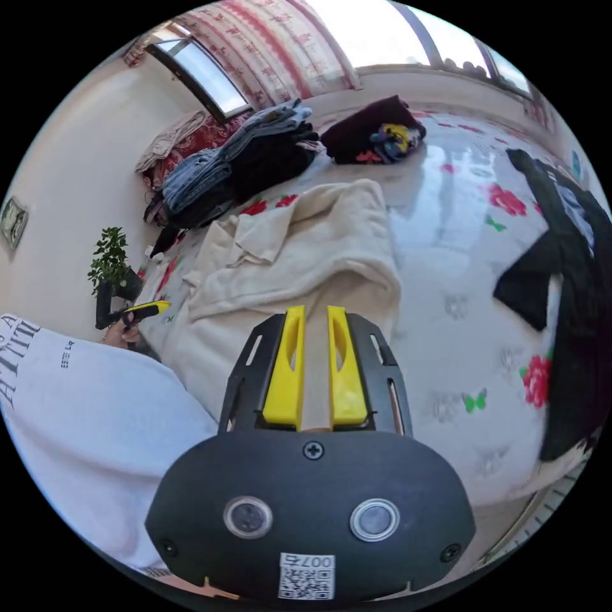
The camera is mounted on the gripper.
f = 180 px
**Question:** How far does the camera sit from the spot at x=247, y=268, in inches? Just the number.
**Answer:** 14.4

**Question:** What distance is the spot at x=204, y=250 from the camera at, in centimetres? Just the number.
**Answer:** 46.6

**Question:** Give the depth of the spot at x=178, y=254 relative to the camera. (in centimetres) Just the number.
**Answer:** 73.1

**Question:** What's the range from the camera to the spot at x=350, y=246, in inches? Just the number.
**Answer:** 9.6

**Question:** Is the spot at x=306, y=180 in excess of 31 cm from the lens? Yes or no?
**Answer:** yes

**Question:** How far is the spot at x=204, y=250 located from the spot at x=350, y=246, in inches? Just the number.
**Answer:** 17.0

